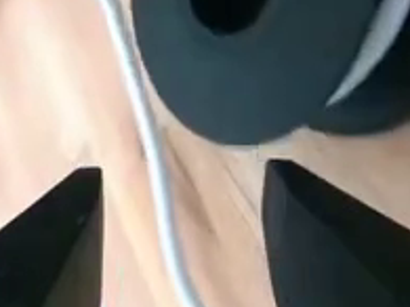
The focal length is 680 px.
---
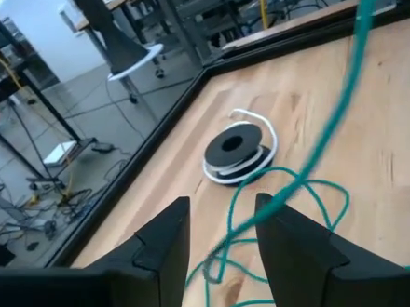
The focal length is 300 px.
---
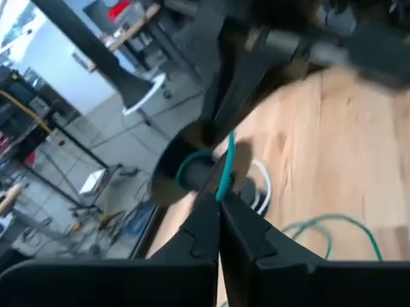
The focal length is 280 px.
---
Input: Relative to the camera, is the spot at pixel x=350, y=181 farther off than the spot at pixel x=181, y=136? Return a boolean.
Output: true
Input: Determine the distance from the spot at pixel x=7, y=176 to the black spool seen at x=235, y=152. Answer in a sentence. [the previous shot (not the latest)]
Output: The distance of the spot at pixel x=7, y=176 from the black spool seen at x=235, y=152 is about 3.666m.
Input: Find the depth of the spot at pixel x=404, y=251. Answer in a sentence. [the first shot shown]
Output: The camera is separated from the spot at pixel x=404, y=251 by 0.077m.
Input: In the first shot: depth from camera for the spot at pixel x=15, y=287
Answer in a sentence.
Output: The distance between the lens and the spot at pixel x=15, y=287 is 0.065m.
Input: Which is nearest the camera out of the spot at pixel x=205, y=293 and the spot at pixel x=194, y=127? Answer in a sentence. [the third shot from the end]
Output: The nearer to the camera, of the spot at pixel x=205, y=293 and the spot at pixel x=194, y=127, is the spot at pixel x=194, y=127.
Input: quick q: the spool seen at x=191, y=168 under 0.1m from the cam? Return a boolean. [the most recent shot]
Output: false
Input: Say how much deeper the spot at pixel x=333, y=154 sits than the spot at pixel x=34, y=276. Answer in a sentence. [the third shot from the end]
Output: The extra depth of the spot at pixel x=333, y=154 over the spot at pixel x=34, y=276 is 0.090m.
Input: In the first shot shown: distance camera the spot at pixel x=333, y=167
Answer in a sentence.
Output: The distance from the camera to the spot at pixel x=333, y=167 is 0.156m.
